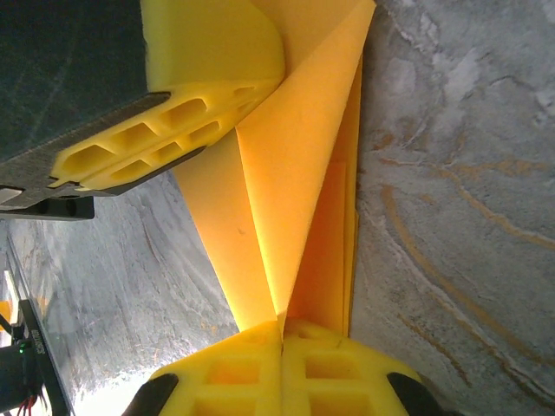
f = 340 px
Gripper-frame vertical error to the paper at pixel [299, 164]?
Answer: up by 43 mm
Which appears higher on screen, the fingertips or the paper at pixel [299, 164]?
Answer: the paper at pixel [299, 164]
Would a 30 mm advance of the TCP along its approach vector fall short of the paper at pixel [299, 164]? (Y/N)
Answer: N
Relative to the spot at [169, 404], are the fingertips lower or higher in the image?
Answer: higher
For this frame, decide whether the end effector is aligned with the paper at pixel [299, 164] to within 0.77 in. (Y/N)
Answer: N
